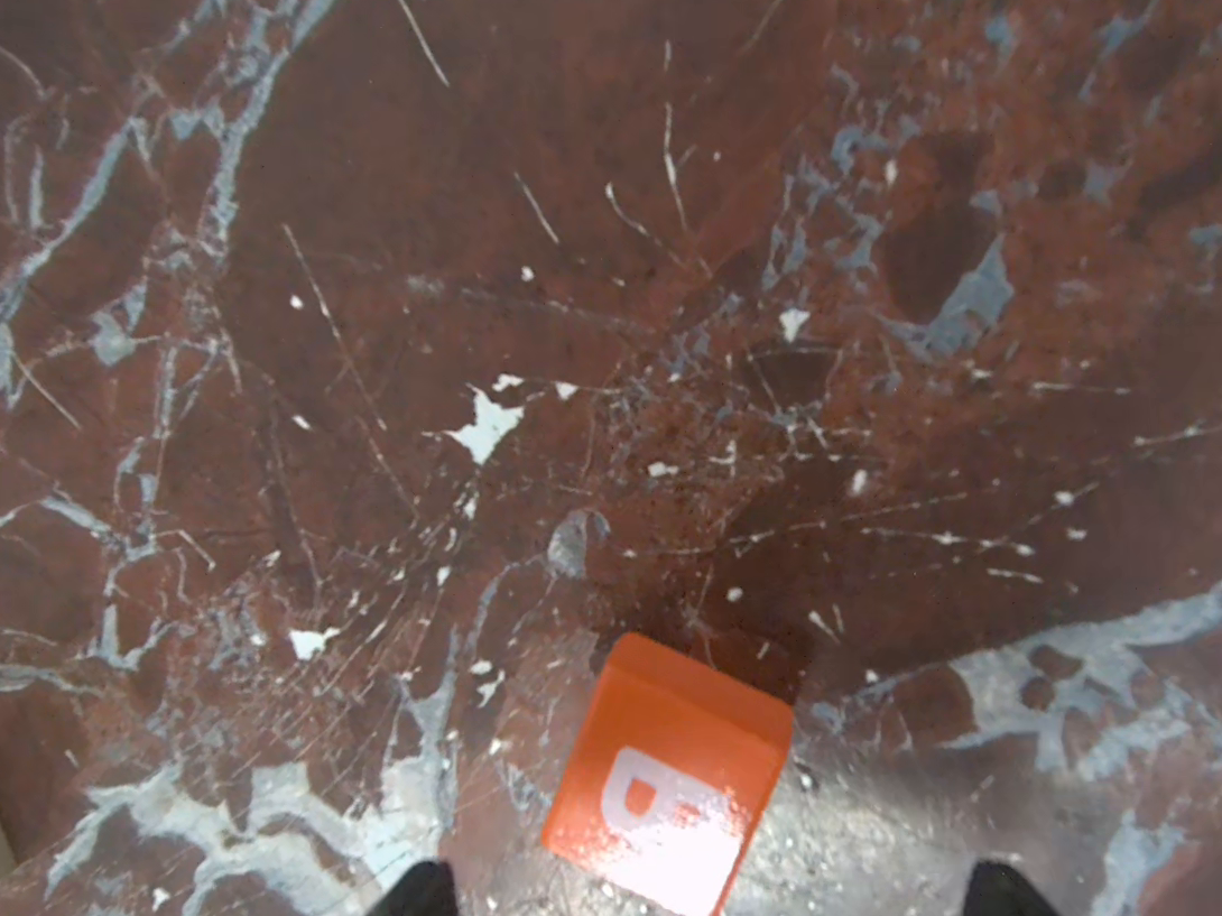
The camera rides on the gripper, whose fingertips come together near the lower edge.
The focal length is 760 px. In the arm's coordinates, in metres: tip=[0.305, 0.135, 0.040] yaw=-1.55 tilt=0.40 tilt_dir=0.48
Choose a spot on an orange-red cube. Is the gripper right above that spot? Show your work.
Orange-red cube: pixel (667, 777)
Where the gripper would land: (714, 820)
Offset right in the picture ≈ -0.007 m
Offset up in the picture ≈ 0.006 m
Picture right, in the arm's axes = (cos(yaw), sin(yaw)) = (cos(-1.55), sin(-1.55)) = (0.021, -1.000)
Picture up, in the arm's axes = (-sin(yaw), cos(yaw)) = (1.000, 0.021)
Move = offset right × picture right + offset up × picture up = -0.007 × (0.021, -1.000) + 0.006 × (1.000, 0.021) = (0.006, 0.007) m
Goal = tip + move = (0.305, 0.135) + (0.006, 0.007) = (0.311, 0.142) m
Distance to move = √(0.006² + 0.007²) = 0.009 m
Lined up (within 0.02 m)? 0.009 < 0.02, so yes
